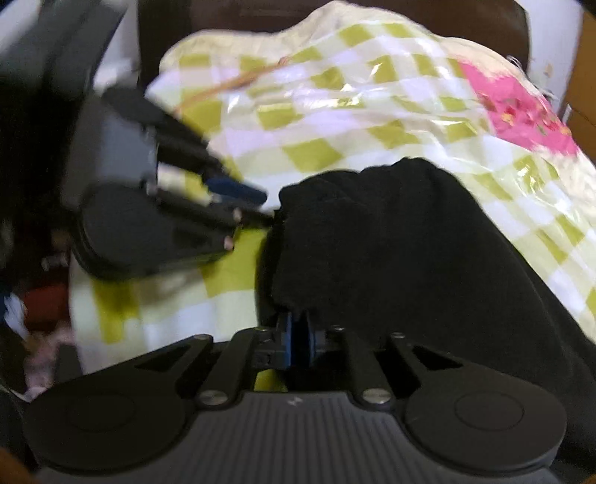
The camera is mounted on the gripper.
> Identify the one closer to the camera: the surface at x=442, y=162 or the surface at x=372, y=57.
The surface at x=442, y=162
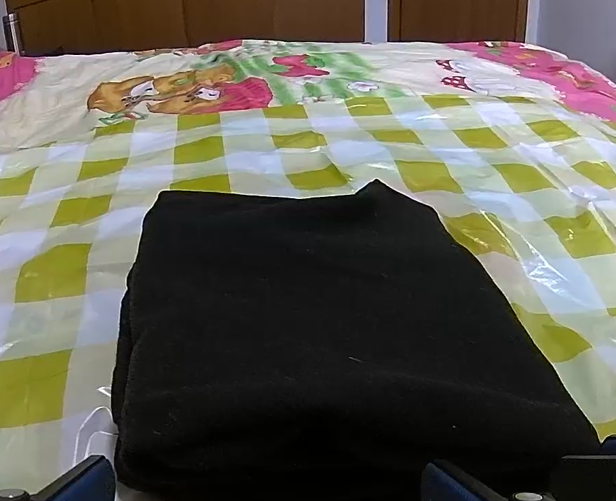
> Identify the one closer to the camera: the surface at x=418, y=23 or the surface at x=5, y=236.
The surface at x=5, y=236
